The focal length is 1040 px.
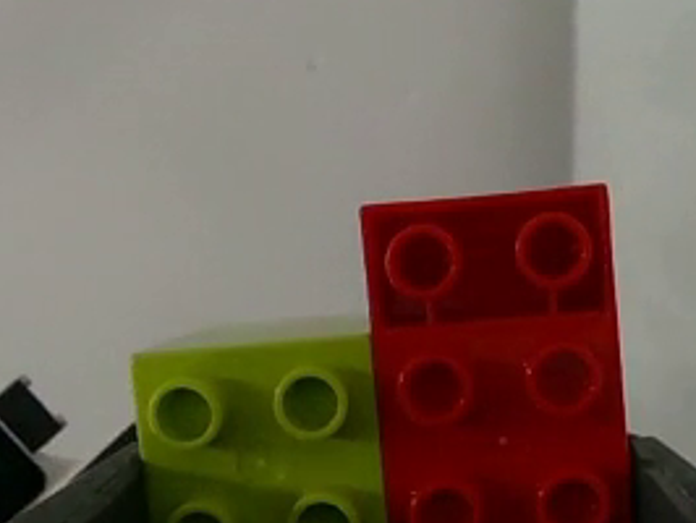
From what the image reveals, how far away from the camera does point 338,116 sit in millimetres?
726

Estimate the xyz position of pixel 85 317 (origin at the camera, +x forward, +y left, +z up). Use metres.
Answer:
(0.732, 0.181, -0.040)

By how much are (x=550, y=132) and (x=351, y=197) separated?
0.151m

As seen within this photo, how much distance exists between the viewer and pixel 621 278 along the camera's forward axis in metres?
0.587

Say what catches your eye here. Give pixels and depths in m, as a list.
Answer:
- joined lime brick [260, 516]: 0.131 m

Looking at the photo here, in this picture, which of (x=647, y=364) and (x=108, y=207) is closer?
(x=647, y=364)

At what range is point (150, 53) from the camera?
0.706m

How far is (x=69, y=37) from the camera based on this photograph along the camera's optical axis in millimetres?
699

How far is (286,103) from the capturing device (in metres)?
0.721

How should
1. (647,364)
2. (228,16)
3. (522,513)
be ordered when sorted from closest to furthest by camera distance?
(522,513), (647,364), (228,16)

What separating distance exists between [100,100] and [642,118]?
360 mm

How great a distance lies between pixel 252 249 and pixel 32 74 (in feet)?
0.599

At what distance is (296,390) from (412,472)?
0.018 meters

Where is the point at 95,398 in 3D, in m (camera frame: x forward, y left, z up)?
(0.743, 0.177, -0.098)

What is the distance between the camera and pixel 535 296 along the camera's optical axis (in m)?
0.129

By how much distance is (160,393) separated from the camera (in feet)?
0.430

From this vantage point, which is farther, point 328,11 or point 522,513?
point 328,11

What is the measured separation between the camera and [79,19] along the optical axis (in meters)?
0.698
